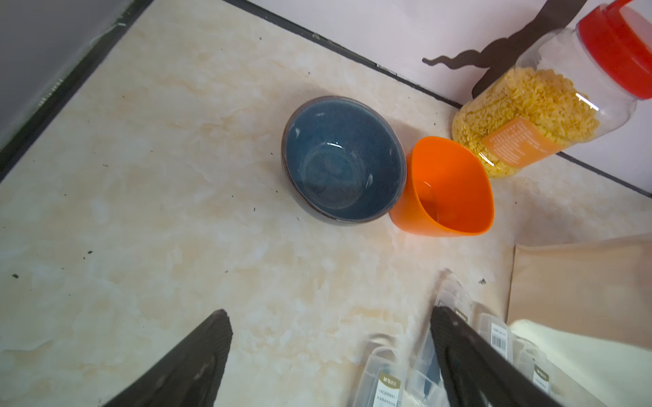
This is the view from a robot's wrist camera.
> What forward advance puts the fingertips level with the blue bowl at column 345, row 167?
218 mm from the fingertips.
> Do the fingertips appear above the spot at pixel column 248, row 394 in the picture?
Yes.
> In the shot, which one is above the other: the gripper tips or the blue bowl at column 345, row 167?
The blue bowl at column 345, row 167 appears above the gripper tips in the shot.
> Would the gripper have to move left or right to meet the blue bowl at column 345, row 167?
That's right.
